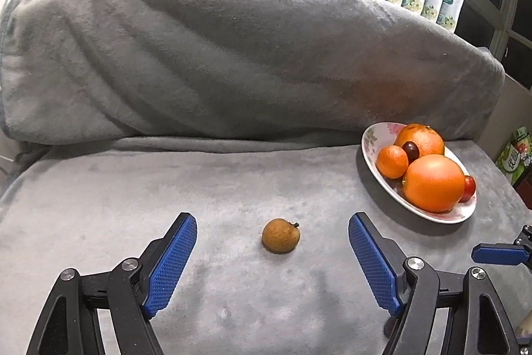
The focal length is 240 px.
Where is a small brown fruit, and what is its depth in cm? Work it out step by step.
Position in the image: (280, 234)
Opposite edges: (263, 230), (298, 241)
Size in the image = √((298 − 263)² + (241 − 230)²) = 37 px
Real size ≈ 2.9 cm
Depth = focal length × real size ÷ size in the image = 240 × 2.9 ÷ 37 = 18.8 cm
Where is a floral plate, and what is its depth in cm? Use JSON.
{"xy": [382, 134], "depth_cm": 30.3}
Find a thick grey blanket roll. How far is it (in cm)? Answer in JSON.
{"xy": [149, 47], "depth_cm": 17.5}
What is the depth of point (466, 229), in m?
0.214
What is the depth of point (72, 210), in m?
0.163
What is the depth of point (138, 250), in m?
0.157
